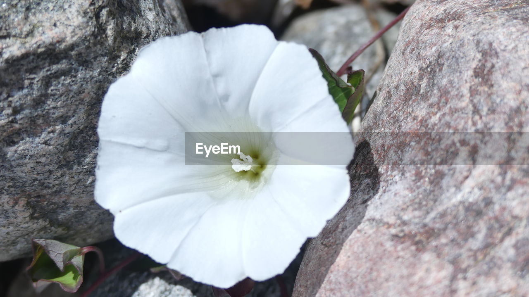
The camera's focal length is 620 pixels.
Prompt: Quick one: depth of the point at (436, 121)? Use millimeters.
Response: 116 millimeters

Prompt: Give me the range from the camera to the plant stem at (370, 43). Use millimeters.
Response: 162 millimeters

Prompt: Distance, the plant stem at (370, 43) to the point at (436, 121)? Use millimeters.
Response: 51 millimeters

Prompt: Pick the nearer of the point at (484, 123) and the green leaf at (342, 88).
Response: The point at (484, 123)

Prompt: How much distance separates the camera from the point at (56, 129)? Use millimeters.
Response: 123 millimeters

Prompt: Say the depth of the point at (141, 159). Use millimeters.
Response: 119 millimeters

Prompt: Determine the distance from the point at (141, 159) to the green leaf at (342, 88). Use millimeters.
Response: 45 millimeters

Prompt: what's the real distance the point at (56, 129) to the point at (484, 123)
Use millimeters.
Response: 82 millimeters

